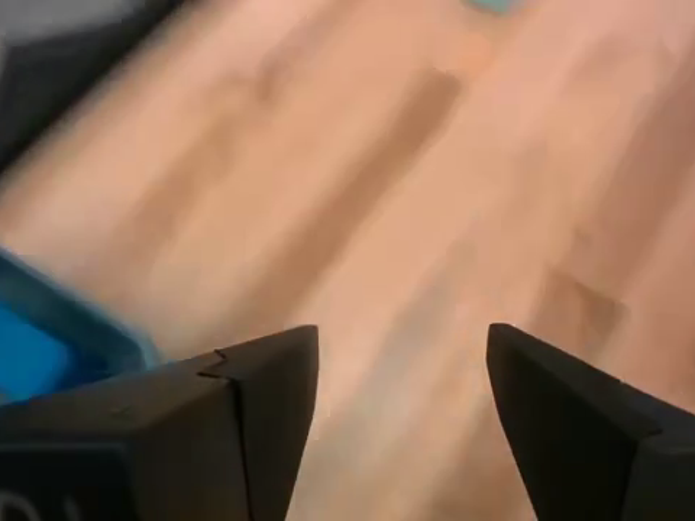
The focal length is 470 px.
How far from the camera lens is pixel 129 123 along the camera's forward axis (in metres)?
0.330

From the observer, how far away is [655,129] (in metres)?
0.253

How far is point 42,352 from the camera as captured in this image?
0.230 m

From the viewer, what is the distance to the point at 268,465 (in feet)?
0.230

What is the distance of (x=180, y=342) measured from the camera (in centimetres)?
25.5

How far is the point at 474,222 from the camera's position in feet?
0.836

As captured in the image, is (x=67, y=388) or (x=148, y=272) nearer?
(x=67, y=388)

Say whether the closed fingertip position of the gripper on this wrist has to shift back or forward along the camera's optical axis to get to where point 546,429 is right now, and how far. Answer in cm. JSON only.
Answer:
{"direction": "back", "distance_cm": 3.2}

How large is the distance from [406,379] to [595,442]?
0.548ft

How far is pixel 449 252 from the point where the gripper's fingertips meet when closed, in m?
0.150

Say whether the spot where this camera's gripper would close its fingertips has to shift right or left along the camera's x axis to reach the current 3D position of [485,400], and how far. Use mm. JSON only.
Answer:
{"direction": "right", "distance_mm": 52}

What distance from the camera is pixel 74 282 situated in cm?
28.3

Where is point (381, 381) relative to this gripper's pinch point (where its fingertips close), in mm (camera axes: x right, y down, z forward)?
(4, 39, 120)

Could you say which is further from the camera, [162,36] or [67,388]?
[162,36]

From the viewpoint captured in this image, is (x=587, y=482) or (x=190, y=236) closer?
(x=587, y=482)

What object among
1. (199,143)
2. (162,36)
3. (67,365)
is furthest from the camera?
(162,36)

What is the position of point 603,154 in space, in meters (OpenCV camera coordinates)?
(0.140, -0.058, 0.253)

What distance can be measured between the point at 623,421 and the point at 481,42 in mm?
292

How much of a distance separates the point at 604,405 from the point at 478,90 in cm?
25.6

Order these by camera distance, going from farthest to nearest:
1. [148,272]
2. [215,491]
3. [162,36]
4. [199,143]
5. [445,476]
[162,36], [199,143], [148,272], [445,476], [215,491]

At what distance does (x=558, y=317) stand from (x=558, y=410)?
0.553 ft

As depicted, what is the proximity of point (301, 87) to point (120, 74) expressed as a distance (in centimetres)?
14.2

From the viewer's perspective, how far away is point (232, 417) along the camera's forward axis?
0.063m

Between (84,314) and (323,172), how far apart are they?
14.9 cm

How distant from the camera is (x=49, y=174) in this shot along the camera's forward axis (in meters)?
0.323

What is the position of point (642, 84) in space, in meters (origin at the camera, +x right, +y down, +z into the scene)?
(0.170, -0.102, 0.265)

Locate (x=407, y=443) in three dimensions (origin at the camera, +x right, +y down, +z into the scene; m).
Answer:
(0.028, 0.084, 0.215)
